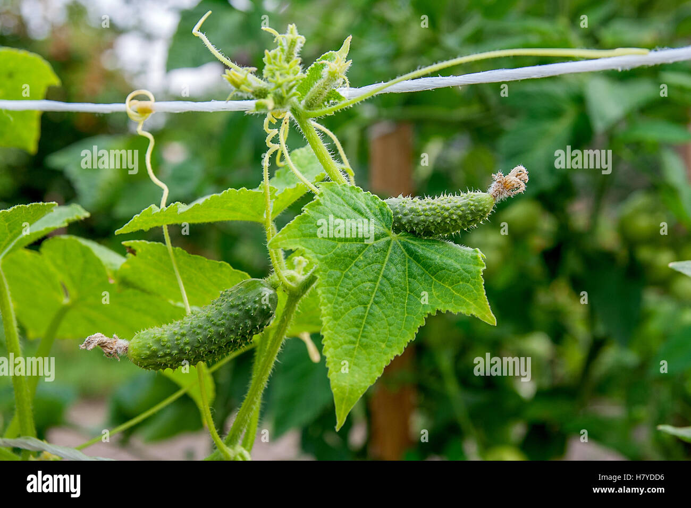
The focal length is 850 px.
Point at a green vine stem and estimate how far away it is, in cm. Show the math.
Location: (486, 56)
Edges: (310, 111), (647, 50)
Apparent size = √((647 − 310)² + (111 − 50)²) = 342 px
True size ≈ 12.0 cm
Distance = focal length × true size / apparent size = 850 × 12.0 / 342 = 29.8 cm
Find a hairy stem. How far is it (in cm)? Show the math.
Location: (265, 366)
Edges: (230, 446), (311, 275)
Apparent size = √((311 − 230)² + (446 − 275)²) = 189 px
True size ≈ 7.2 cm
Distance = focal length × true size / apparent size = 850 × 7.2 / 189 = 32.4 cm
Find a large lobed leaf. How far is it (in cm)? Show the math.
Location: (377, 286)
Edges: (342, 186), (400, 352)
Apparent size = √((400 − 342)² + (352 − 186)²) = 176 px
True size ≈ 6.2 cm
Distance = focal length × true size / apparent size = 850 × 6.2 / 176 = 29.9 cm
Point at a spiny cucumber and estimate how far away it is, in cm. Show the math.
Location: (199, 330)
Edges: (83, 347), (276, 302)
Apparent size = √((276 − 83)² + (347 − 302)²) = 198 px
True size ≈ 7.0 cm
Distance = focal length × true size / apparent size = 850 × 7.0 / 198 = 30.1 cm
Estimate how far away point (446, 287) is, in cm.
30.7
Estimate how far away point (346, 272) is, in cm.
30.1
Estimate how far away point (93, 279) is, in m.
0.415
